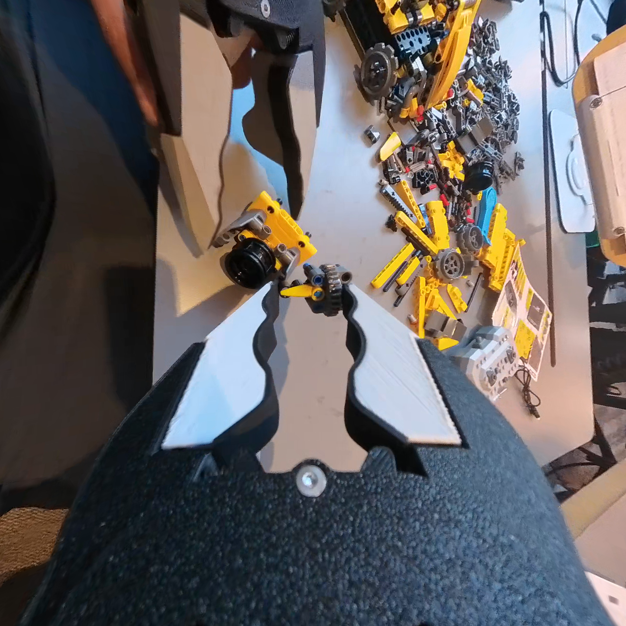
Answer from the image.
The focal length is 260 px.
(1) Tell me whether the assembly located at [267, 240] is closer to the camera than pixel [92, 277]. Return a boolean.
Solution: True
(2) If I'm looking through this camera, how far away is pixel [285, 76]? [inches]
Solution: 5.8 in.
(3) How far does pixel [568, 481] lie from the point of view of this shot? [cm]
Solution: 187.4 cm.
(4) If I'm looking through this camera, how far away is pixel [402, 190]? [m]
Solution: 0.283 m.
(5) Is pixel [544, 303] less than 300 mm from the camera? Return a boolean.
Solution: False
